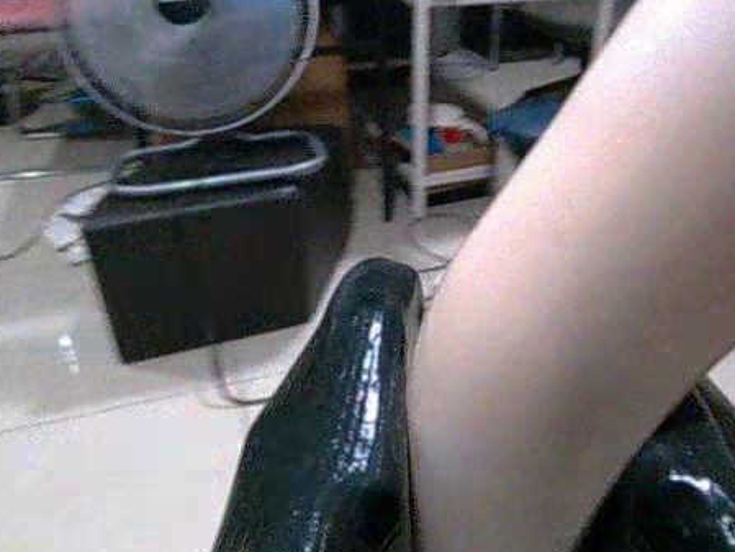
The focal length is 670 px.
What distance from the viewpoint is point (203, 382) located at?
1.18 meters

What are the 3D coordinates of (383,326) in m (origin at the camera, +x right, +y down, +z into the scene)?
(0.002, 0.005, 0.069)

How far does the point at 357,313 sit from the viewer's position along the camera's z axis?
0.07 m

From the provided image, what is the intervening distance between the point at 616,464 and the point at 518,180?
0.090ft

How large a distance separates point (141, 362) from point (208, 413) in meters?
0.20

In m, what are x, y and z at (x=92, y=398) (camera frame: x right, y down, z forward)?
(-0.459, 0.204, 1.161)

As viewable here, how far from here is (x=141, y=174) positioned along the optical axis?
119.2 cm

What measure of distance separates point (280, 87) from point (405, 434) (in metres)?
1.12

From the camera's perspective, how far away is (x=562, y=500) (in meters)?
0.06

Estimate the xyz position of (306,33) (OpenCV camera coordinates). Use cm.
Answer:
(-10.3, -41.1, 110.2)

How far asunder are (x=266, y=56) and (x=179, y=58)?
140 millimetres

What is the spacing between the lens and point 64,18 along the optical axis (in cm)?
107.4

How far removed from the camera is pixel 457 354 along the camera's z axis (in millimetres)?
61

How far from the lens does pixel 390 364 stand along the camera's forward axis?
65mm

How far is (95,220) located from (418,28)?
73.7cm

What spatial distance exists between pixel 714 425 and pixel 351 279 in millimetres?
44

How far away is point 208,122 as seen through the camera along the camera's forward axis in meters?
1.12

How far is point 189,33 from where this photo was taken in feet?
3.56
